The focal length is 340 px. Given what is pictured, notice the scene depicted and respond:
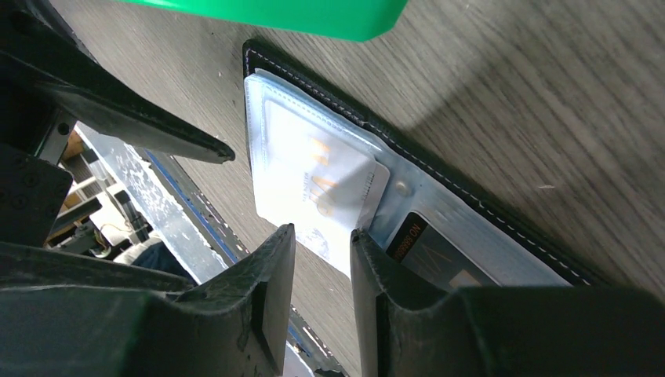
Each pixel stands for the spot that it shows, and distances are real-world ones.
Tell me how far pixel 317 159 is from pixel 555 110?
7.9cm

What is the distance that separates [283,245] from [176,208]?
0.359 metres

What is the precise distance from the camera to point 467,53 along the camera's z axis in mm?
77

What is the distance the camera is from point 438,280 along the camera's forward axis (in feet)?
0.367

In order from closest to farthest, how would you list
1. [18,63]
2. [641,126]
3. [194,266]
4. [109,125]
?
[641,126] < [18,63] < [109,125] < [194,266]

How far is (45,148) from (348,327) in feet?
0.666

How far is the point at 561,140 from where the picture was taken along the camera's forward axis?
0.240 ft

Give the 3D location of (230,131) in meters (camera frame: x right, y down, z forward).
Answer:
(-0.056, -0.035, 0.193)

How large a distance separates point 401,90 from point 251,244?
0.754 feet

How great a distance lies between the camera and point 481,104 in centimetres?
8.2

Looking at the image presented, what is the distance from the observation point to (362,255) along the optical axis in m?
0.107

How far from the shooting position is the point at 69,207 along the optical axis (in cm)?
327.3

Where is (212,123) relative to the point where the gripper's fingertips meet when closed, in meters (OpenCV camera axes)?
(-0.067, -0.060, 0.055)

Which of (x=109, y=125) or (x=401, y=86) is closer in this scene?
(x=401, y=86)

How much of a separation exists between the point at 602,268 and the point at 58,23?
43.9 centimetres

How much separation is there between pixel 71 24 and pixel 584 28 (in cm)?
39.0

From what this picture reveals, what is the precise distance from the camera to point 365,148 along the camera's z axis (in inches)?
4.37

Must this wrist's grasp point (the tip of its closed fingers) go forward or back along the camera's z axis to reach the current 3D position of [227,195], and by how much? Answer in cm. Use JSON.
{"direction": "forward", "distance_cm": 11.3}

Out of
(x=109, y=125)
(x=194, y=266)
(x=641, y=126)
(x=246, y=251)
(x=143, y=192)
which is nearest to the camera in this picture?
(x=641, y=126)

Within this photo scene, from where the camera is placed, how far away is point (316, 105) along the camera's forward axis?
0.116 metres

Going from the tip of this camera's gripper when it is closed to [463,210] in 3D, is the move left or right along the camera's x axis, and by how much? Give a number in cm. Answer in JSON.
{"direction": "right", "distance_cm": 4.2}

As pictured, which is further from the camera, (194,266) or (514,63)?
(194,266)

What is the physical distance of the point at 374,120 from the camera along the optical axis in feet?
0.359

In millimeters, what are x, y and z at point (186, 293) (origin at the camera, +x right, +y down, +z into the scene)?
(-32, 22, 75)

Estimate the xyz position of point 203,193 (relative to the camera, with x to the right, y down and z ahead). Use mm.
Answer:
(-115, 1, 312)

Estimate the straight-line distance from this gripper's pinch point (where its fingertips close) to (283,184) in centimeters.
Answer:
2.9

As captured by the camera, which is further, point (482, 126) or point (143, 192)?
point (143, 192)
